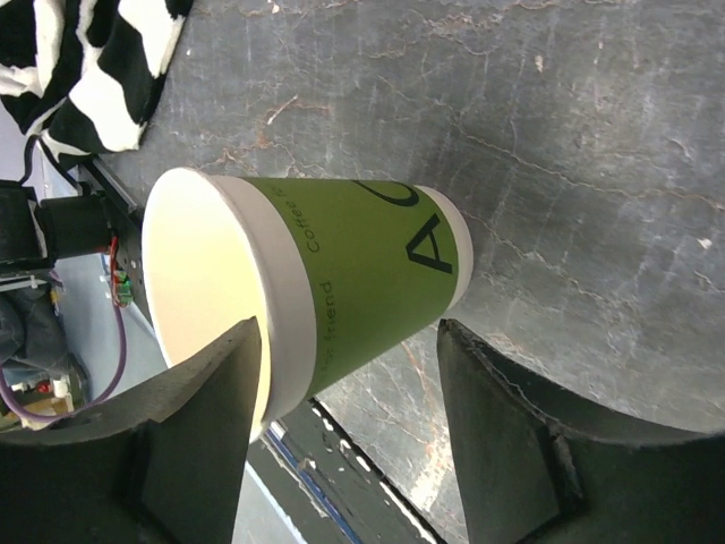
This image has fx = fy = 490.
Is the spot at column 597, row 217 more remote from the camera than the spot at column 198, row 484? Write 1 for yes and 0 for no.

1

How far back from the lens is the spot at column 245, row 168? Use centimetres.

32.3 centimetres

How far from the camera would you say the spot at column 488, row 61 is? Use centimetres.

18.5 centimetres

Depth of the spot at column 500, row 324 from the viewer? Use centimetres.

20.5 centimetres

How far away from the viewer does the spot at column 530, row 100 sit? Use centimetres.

17.6 centimetres

